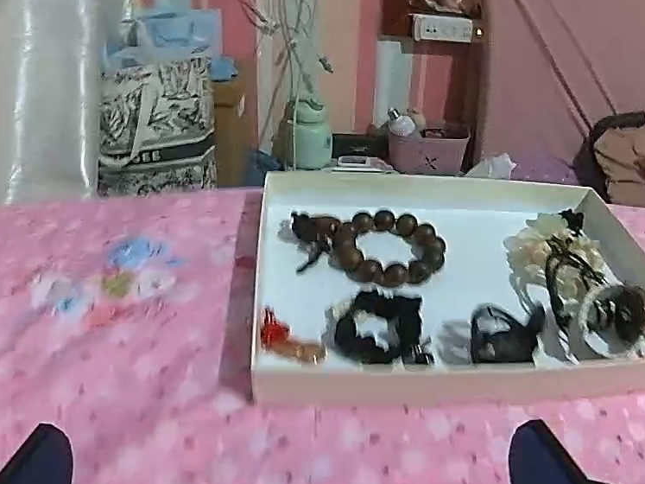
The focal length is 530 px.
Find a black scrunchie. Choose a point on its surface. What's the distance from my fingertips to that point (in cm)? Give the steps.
Where the fingertips would meet: at (286, 420), depth ~ 13.1 cm
Black scrunchie: at (400, 311), depth ~ 35.9 cm
Ahead = object depth - fingertip depth = 35.9 - 13.1 = 22.8 cm
Right of the fingertips ~ 7.8 cm
Down from the fingertips ~ -1.4 cm
Total distance = sqrt(ahead**2 + right**2 + down**2) = sqrt(22.8**2 + 7.8**2 + (-1.4)**2) = 24.1 cm
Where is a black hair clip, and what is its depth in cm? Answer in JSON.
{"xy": [501, 339], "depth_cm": 31.5}
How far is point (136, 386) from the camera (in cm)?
31.8
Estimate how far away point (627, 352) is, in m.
0.339
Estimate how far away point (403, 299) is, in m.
0.365
